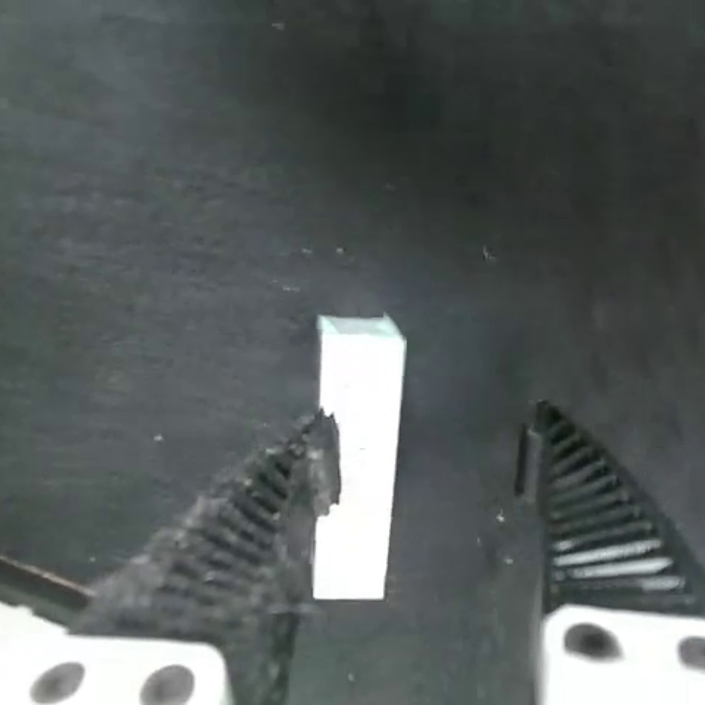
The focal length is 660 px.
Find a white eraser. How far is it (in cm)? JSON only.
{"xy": [360, 457], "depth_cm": 13.1}
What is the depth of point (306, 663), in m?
0.167
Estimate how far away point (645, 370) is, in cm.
15.9
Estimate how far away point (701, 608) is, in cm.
8.3
